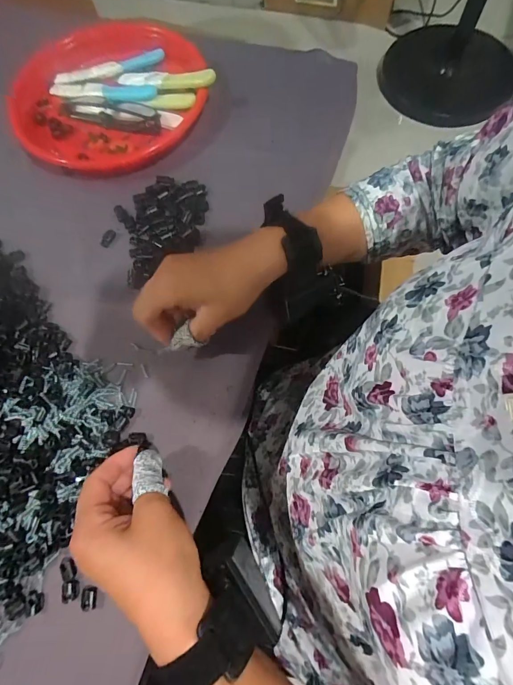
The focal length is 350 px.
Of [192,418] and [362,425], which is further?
[192,418]

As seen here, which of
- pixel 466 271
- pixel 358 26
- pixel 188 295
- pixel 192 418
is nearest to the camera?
pixel 466 271

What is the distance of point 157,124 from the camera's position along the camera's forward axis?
17.72 inches

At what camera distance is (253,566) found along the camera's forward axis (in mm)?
265

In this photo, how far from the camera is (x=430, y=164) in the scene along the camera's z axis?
1.032ft

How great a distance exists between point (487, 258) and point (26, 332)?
16.16 inches

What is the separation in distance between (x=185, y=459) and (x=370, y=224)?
27.6 centimetres

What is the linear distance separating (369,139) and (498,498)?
126.2 centimetres

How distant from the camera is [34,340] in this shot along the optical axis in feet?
1.18

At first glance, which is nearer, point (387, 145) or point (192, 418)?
point (192, 418)

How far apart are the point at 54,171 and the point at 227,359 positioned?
1.138 feet

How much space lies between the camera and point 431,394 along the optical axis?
0.19 meters

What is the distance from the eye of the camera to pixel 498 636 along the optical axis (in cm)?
13.2

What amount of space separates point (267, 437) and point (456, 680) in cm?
28.2

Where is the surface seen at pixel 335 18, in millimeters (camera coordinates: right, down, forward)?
(308, -1255, 1340)

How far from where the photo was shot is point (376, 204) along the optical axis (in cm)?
31.6

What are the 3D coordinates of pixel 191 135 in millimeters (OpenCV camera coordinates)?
(-85, -272, 455)

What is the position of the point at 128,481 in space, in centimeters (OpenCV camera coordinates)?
(-10.8, 11.7, 29.3)

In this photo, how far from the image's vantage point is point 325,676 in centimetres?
30.9

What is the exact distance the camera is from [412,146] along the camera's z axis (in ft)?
3.90

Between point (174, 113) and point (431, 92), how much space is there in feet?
3.63

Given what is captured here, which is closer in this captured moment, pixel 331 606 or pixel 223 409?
pixel 331 606

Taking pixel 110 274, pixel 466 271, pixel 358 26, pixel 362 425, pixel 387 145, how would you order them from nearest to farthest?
pixel 466 271, pixel 362 425, pixel 110 274, pixel 387 145, pixel 358 26
